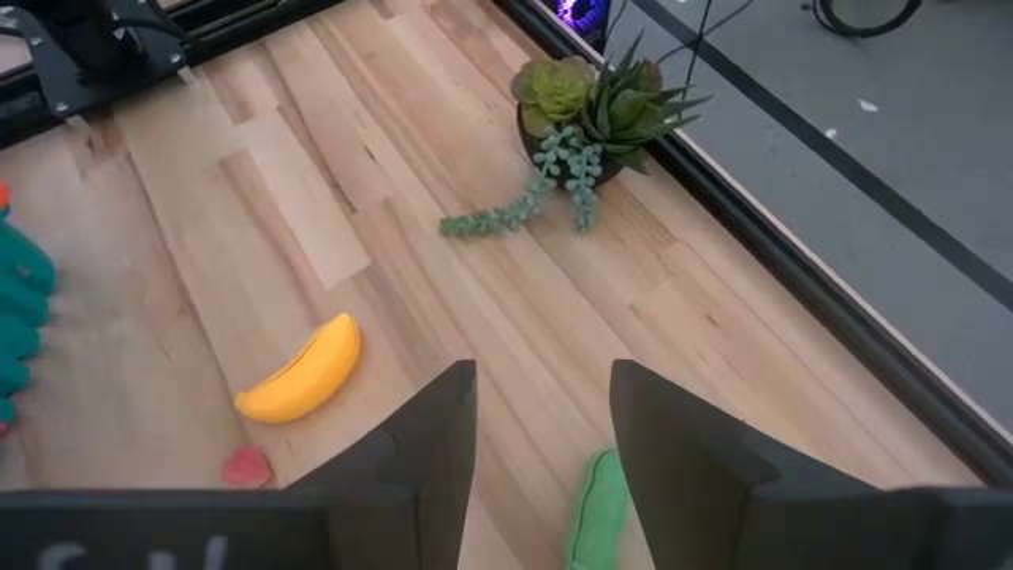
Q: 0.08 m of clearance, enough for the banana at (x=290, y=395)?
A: yes
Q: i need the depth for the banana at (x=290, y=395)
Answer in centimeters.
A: 33.5
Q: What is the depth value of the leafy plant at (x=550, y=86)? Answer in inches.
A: 15.0
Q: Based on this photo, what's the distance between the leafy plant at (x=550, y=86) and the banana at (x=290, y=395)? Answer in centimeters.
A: 28.5
